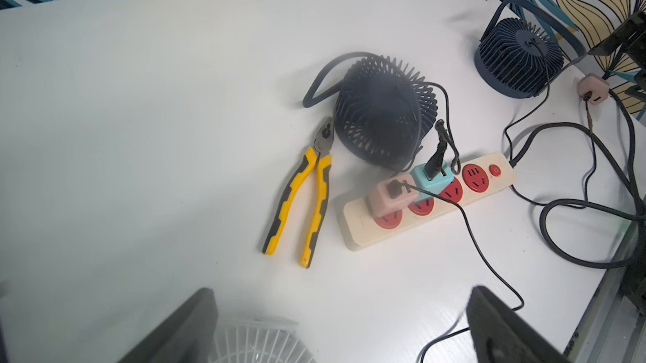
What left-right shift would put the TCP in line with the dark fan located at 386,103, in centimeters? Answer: right 6cm
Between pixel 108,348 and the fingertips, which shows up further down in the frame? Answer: pixel 108,348
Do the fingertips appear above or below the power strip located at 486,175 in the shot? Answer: below
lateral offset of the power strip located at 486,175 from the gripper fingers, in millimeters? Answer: right 191mm
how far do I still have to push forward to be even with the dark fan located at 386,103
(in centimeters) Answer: approx. 26cm
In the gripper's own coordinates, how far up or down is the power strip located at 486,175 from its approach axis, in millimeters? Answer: down 110mm
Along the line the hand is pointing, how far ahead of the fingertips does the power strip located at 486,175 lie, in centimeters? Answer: approx. 24cm
